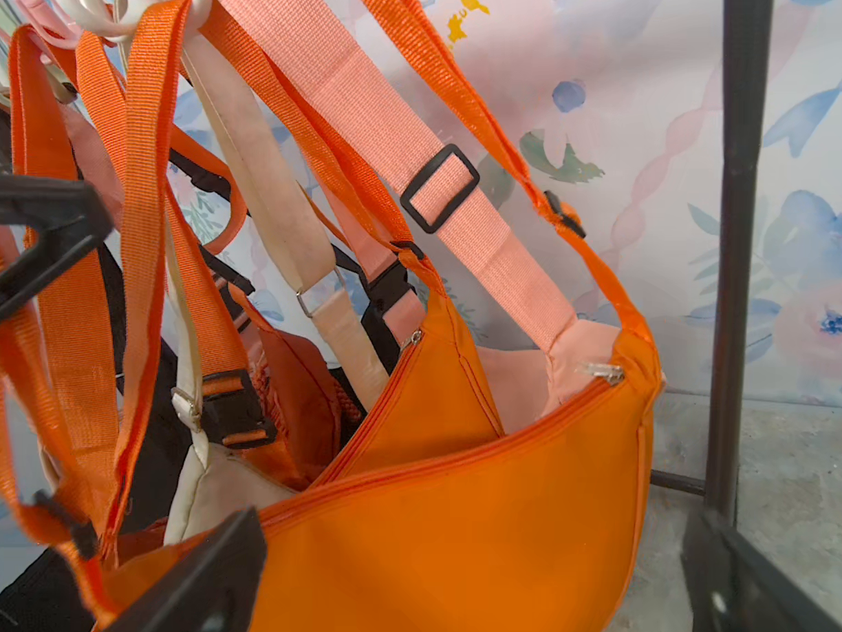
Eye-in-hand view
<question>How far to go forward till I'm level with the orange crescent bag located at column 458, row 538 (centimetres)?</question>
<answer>That'd be 12.6 centimetres.</answer>
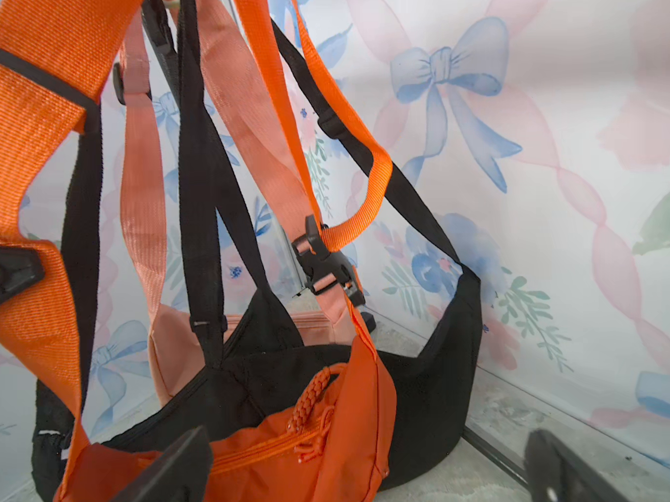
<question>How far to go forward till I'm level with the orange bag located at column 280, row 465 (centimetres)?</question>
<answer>That'd be 11.7 centimetres.</answer>
